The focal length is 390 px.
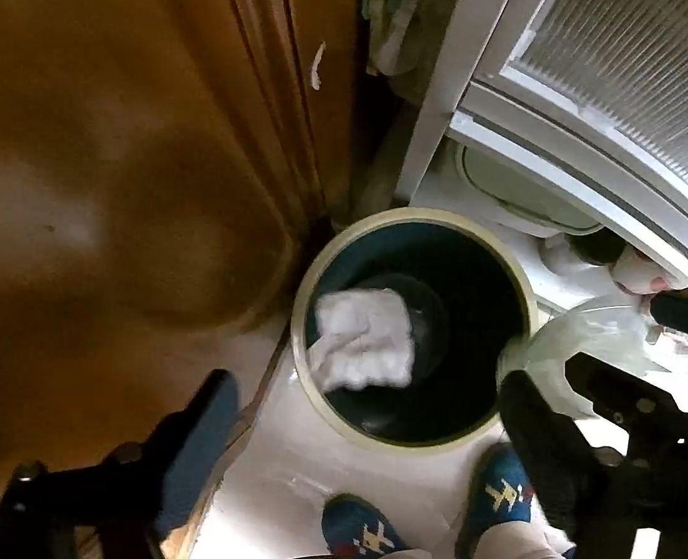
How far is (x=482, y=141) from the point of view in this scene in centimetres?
20.6

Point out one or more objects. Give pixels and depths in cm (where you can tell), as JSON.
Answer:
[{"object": "pale floor", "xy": [303, 477], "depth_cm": 54.9}, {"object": "bin", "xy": [529, 313], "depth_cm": 34.7}, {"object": "bottle", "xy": [585, 337]}, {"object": "brown wooden cabinet", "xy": [83, 131], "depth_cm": 6.5}, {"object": "white paper wad", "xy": [363, 344]}]

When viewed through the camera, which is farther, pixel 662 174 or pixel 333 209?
pixel 333 209

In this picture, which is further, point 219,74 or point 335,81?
point 335,81

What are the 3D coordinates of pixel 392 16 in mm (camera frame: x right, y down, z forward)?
(24, -142, 174)

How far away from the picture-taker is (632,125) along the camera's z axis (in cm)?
14.8

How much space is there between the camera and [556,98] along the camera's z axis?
0.520 feet

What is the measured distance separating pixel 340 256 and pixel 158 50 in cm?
31.6

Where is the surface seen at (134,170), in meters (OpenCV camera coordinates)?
(-0.056, -0.029, 0.091)

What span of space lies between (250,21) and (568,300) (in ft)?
1.707

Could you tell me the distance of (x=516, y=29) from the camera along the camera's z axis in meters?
0.128

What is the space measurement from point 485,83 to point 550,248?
0.338 metres

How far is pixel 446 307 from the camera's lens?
545 mm

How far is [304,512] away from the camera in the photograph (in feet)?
1.783

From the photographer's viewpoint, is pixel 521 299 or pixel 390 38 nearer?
pixel 390 38

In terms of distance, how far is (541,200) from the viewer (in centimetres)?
31.8

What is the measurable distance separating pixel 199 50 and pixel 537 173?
19.5 cm

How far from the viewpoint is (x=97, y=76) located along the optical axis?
60 mm
